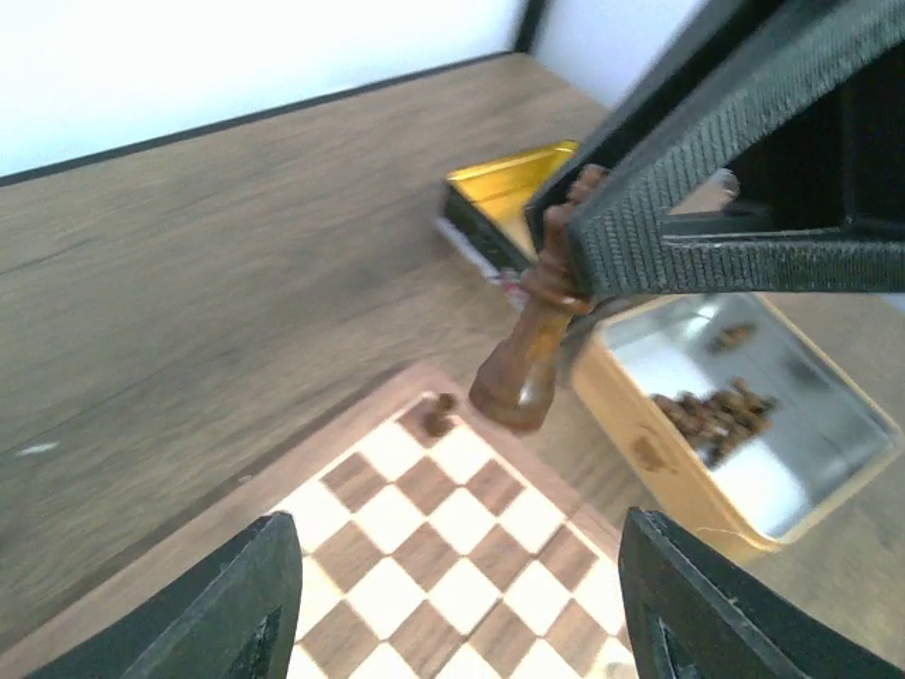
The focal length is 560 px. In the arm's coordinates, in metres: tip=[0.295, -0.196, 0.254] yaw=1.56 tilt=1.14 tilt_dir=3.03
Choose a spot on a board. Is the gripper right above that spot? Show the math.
Board: pixel (457, 562)
Where the gripper would land: below the picture
Error right in the picture ~ 0.046 m
Error up in the picture ~ 0.072 m
Picture right, in the arm's axes = (cos(yaw), sin(yaw)) = (cos(1.56), sin(1.56)) = (0.011, 1.000)
Picture up, in the arm's axes = (-sin(yaw), cos(yaw)) = (-1.000, 0.011)
Move = error right * picture right + error up * picture up = 0.046 * (0.011, 1.000) + 0.072 * (-1.000, 0.011) = (-0.071, 0.047) m
New position = tip + move = (0.295, -0.196) + (-0.071, 0.047) = (0.224, -0.149) m
Distance to move = sqrt((-0.071)**2 + 0.047**2) = 0.085 m
Lined up (within 0.02 m)? 0.085 >= 0.02, so no
